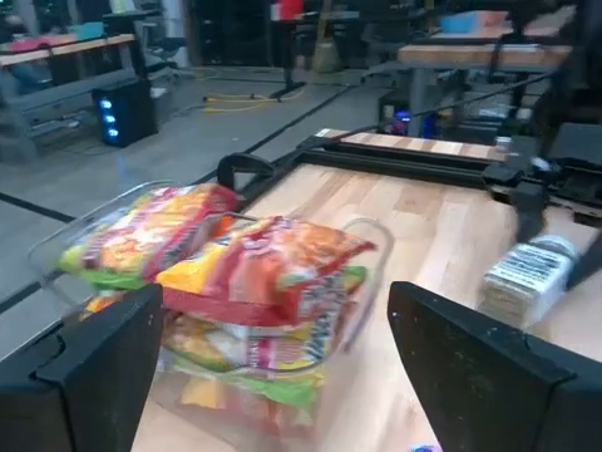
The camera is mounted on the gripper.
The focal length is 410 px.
Ignoring left-right and up-down, how far ahead of the fingers along the gripper's pointing direction is the jar at (531,271)?

21.5 centimetres along the approach axis.

What's the sideways correction so the jaws line up with the jar at (531,271)?

Just about 23.3 centimetres to the right.

